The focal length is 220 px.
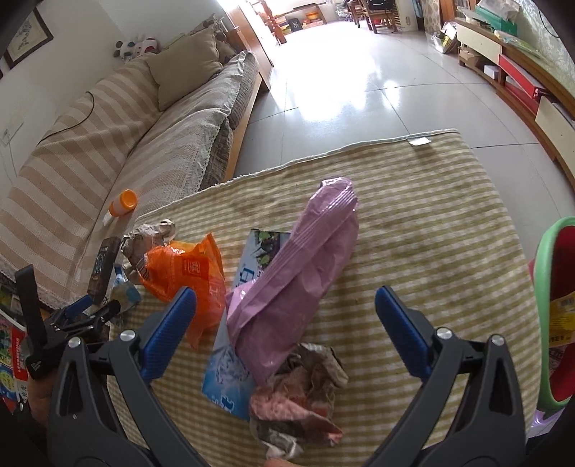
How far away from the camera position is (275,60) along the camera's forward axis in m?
1.98

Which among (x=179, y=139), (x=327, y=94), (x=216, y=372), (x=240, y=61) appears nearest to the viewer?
(x=216, y=372)

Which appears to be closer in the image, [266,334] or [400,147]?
[266,334]

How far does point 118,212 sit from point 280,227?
0.56m

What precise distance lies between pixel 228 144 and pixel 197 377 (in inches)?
28.87

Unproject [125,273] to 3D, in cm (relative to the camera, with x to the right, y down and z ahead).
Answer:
(-21.2, 6.3, 23.0)

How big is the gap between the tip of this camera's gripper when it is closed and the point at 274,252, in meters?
0.04

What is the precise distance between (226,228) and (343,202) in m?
0.15

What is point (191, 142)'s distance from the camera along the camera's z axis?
0.60 meters

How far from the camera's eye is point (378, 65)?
3.920ft

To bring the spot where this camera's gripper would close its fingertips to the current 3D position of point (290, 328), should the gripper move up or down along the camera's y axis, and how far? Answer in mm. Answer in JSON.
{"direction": "down", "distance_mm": 18}

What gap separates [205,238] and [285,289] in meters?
0.10

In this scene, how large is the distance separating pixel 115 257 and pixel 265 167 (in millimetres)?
742

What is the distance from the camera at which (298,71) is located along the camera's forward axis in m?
1.54

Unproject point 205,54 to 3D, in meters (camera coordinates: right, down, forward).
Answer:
(-0.479, -1.009, 0.949)

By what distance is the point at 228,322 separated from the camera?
4.55 inches

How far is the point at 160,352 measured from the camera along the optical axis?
66 mm

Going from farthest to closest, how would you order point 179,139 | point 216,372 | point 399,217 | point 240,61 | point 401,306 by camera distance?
point 240,61 → point 179,139 → point 399,217 → point 216,372 → point 401,306

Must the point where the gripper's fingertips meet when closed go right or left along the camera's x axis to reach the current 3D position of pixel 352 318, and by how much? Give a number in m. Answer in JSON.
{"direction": "right", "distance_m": 0.050}

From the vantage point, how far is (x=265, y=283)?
0.11 meters

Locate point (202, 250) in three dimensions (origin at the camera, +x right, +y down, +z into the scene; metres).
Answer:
(-0.072, 0.021, 0.180)

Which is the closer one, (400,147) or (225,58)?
(400,147)

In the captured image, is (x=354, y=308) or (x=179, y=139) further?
(x=179, y=139)

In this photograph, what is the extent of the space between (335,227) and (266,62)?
2.16 m

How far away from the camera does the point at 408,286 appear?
0.15 meters

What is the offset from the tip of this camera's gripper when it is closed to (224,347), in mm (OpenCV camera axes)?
(-46, 53, 11)

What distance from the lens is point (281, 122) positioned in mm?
1168
